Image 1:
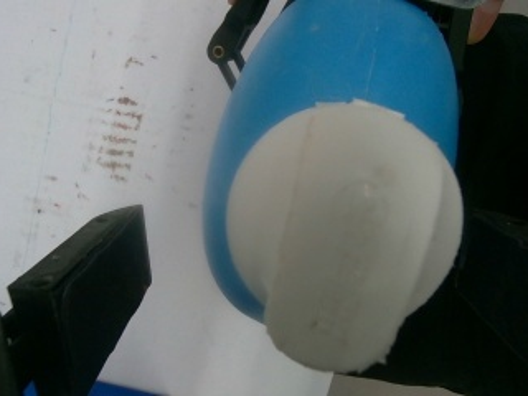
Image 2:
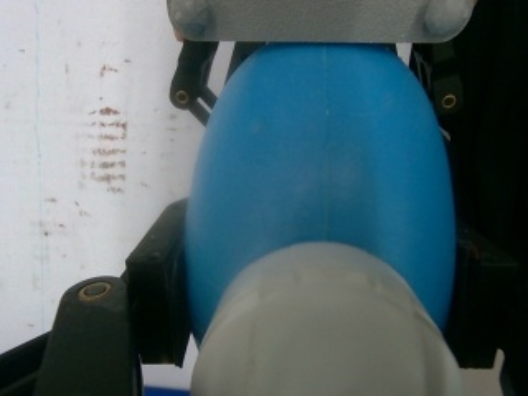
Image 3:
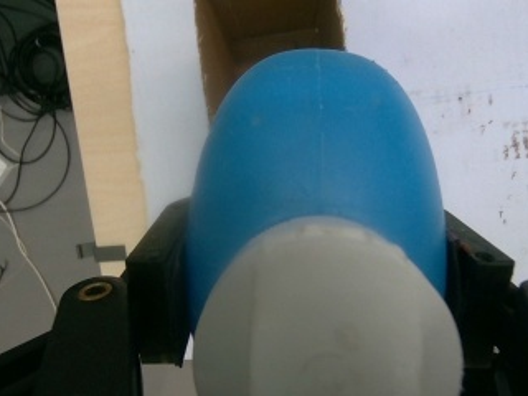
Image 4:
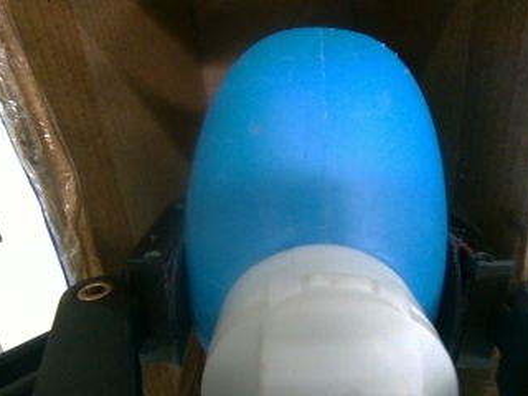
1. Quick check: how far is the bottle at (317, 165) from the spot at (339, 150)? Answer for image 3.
0.5 cm
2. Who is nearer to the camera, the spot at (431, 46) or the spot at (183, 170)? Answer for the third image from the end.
The spot at (431, 46)
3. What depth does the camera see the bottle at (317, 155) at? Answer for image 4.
6.7 cm
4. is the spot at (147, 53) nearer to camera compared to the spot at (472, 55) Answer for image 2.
Yes
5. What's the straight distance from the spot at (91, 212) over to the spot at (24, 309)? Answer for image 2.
12.1 cm
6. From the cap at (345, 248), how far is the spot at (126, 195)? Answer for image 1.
29.3 cm
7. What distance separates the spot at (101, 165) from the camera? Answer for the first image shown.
31.3 cm
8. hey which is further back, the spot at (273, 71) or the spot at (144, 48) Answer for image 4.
The spot at (144, 48)
